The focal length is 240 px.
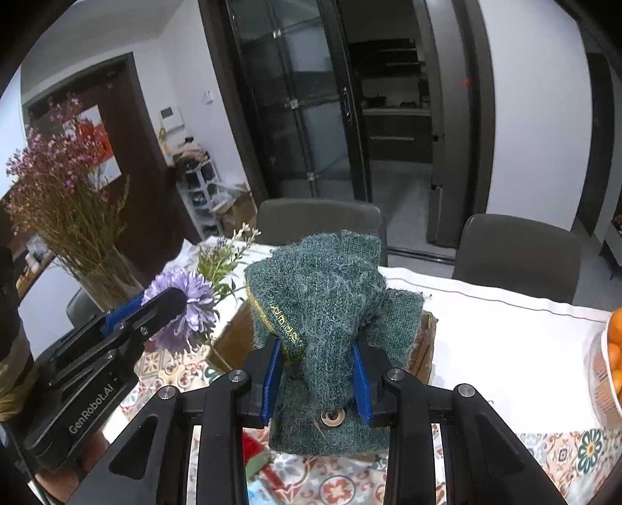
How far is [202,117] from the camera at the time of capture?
1.376 m

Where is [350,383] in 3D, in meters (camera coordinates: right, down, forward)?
(0.015, 0.049, 0.091)

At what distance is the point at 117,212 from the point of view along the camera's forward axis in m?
0.358

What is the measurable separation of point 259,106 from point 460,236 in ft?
5.261

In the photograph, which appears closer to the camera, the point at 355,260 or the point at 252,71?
the point at 355,260

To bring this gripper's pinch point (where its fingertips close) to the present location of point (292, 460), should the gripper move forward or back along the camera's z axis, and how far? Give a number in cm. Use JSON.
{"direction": "forward", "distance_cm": 12.9}

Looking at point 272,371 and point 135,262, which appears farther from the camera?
point 135,262

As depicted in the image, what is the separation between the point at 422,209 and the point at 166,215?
2201 mm

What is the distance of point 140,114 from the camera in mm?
1142

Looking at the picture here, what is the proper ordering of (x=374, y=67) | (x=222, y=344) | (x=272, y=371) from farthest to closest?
(x=374, y=67)
(x=222, y=344)
(x=272, y=371)

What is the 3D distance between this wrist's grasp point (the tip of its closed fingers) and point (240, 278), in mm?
489

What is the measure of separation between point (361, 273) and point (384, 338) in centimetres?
3.7

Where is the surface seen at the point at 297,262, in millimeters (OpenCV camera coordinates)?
(-8, -2, 113)

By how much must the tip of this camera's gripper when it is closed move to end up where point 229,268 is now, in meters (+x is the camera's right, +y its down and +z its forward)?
(-0.063, -0.036, 0.038)

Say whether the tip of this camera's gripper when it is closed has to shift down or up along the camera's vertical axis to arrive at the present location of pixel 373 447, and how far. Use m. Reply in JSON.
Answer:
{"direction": "down", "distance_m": 0.045}

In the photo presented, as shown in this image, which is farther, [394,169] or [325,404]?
[394,169]

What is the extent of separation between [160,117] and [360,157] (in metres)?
1.546

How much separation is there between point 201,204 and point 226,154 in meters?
0.447

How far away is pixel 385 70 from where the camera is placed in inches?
88.57

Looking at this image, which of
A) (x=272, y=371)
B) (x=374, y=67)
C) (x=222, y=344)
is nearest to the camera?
(x=272, y=371)

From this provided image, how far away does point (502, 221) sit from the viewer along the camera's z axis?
39.5 cm

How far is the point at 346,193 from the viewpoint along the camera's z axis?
1.514 meters

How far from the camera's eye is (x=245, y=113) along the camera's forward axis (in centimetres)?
133.9

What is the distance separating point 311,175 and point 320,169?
0.076 m

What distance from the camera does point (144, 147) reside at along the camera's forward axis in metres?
1.289

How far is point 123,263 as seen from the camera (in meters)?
0.376

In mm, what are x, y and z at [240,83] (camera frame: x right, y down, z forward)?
(-489, -1220, 1188)
